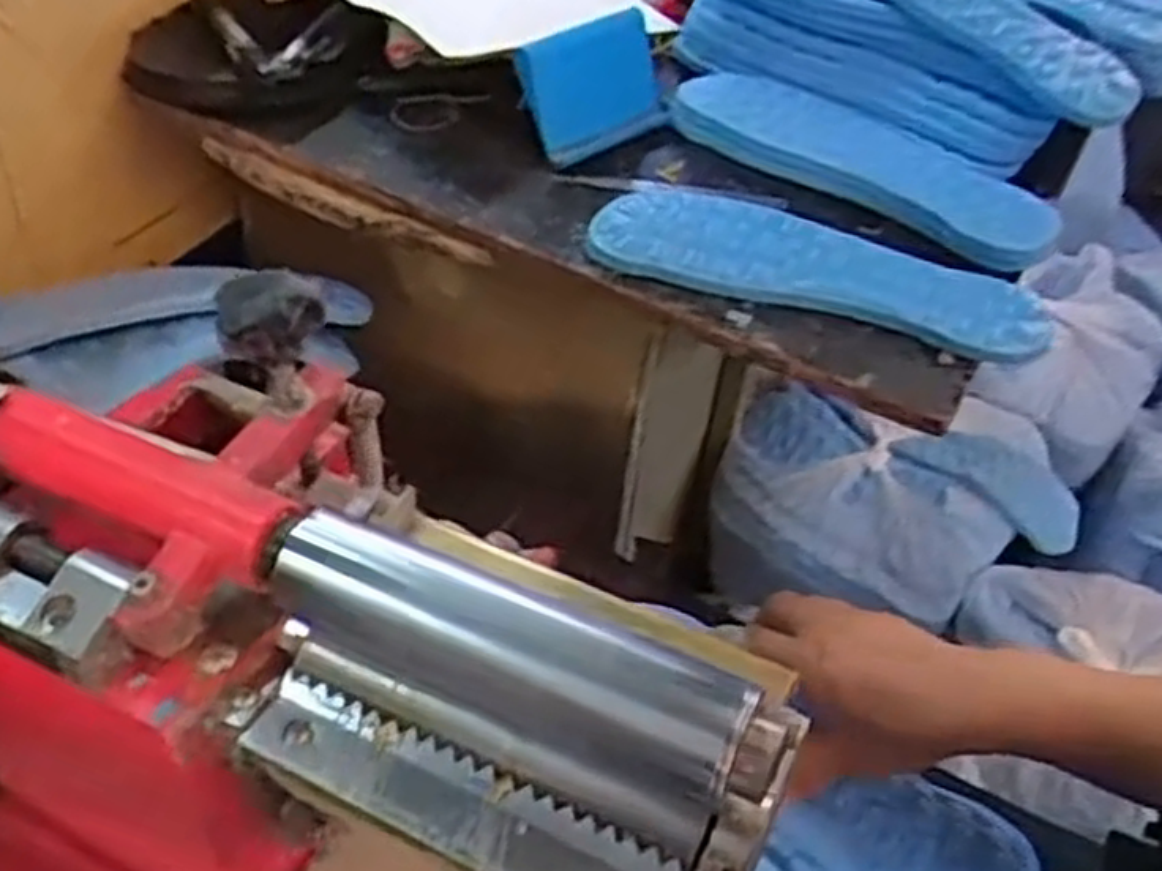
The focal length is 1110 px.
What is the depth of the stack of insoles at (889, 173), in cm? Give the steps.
Edges: (679, 86), (1052, 247)
Physical size ≈ 26.6 cm
Size in pixels = sqrt((1052 - 679)^2 + (247 - 86)^2) = 406 px
Distance from the camera = focal length * physical size / size in pixels = 1110 * 26.6 / 406 = 72.7 cm
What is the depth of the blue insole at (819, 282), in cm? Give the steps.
Edges: (592, 218), (1054, 329)
Physical size ≈ 27.7 cm
Size in pixels = sqrt((1054 - 592)^2 + (329 - 218)^2) = 475 px
Distance from the camera = focal length * physical size / size in pixels = 1110 * 27.7 / 475 = 64.7 cm
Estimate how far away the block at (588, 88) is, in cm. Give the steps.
Edges: (526, 108), (654, 63)
Physical size ≈ 8.7 cm
Size in pixels = sqrt((654 - 526)^2 + (108 - 63)^2) = 136 px
Distance from the camera = focal length * physical size / size in pixels = 1110 * 8.7 / 136 = 71.0 cm
